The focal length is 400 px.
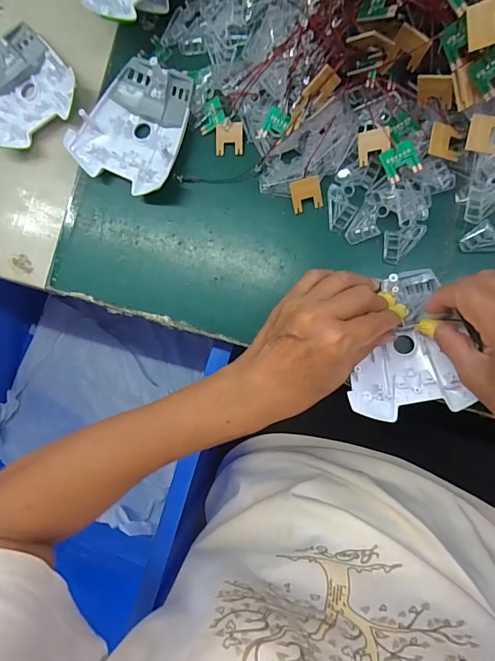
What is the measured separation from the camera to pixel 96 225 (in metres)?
0.378

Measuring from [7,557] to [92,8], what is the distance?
420mm

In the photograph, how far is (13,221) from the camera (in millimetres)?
389

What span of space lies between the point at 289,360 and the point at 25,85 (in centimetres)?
37.3

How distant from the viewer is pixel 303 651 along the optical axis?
0.213m

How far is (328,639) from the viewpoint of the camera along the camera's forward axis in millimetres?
235

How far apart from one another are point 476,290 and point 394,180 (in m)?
0.113

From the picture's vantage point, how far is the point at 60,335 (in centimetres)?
77.7

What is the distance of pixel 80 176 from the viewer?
1.253 ft

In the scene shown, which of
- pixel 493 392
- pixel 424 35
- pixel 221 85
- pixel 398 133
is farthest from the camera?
pixel 221 85

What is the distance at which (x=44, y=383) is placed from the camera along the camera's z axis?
0.793 m

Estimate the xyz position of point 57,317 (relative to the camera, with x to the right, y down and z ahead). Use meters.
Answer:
(-0.368, -0.025, 0.771)

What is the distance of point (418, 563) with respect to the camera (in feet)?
0.980

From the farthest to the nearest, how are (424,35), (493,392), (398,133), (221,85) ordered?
(221,85) → (398,133) → (424,35) → (493,392)

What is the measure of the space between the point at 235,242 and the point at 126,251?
0.340ft

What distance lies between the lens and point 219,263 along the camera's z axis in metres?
0.356

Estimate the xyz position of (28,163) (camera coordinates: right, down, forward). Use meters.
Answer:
(-0.214, -0.163, 0.393)

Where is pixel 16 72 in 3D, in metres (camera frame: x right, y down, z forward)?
(-0.224, -0.249, 0.390)

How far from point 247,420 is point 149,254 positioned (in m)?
0.183

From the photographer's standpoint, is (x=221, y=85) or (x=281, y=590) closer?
(x=281, y=590)

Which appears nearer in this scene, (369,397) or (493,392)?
(493,392)

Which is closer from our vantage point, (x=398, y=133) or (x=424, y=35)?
(x=424, y=35)

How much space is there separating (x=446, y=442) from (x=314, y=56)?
0.440 meters
